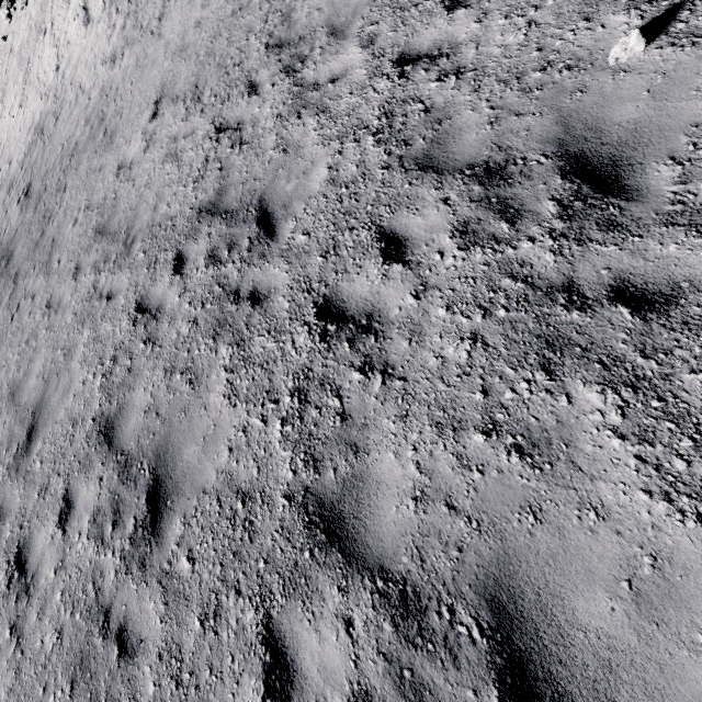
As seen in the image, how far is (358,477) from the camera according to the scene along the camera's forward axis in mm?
3180

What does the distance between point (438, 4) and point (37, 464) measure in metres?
9.67

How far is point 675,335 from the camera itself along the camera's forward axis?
2469 mm

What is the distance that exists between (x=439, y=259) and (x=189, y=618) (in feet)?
14.3

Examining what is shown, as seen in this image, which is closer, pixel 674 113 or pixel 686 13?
pixel 674 113

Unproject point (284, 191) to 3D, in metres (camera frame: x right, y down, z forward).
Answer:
(-1.04, -2.49, 5.48)

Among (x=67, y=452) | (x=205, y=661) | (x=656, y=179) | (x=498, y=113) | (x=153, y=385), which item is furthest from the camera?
(x=67, y=452)

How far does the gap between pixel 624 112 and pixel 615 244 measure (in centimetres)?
147

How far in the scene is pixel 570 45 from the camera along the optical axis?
3.87m

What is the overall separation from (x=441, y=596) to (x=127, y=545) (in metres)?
3.77

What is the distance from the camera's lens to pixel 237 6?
9258mm

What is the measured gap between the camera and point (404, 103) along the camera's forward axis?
4.87 meters

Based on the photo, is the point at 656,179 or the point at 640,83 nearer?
the point at 656,179

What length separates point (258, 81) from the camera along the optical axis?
285 inches

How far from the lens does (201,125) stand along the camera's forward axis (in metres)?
7.86

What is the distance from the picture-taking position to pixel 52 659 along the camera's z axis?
13.4 ft

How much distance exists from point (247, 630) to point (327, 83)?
7.61m

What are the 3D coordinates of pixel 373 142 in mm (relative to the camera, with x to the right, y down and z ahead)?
(314, -2914, 4895)

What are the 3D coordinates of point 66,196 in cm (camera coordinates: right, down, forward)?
(-888, -481, 1095)

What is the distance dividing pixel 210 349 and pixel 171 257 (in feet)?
8.53

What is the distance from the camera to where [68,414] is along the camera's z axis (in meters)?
6.04

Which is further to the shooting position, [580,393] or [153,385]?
[153,385]

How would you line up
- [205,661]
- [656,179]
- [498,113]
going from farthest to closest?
[498,113]
[205,661]
[656,179]
